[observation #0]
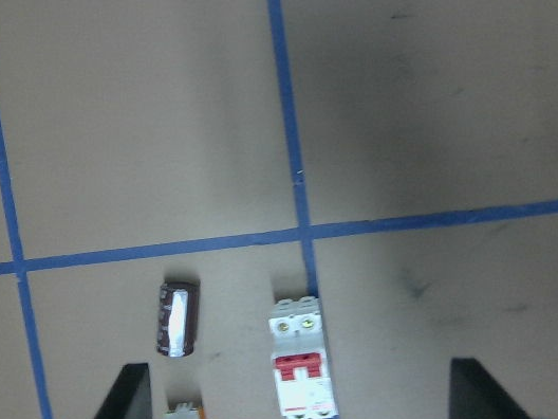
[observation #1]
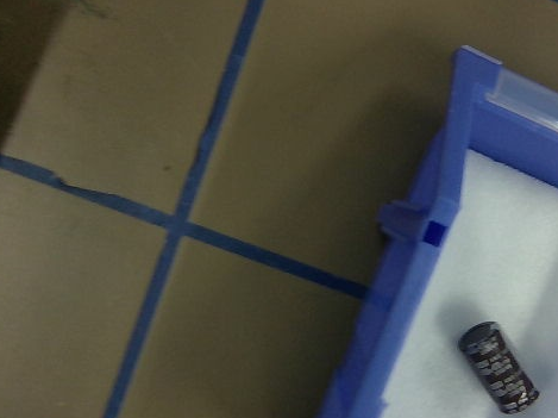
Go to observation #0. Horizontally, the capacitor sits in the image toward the left.
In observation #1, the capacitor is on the right.
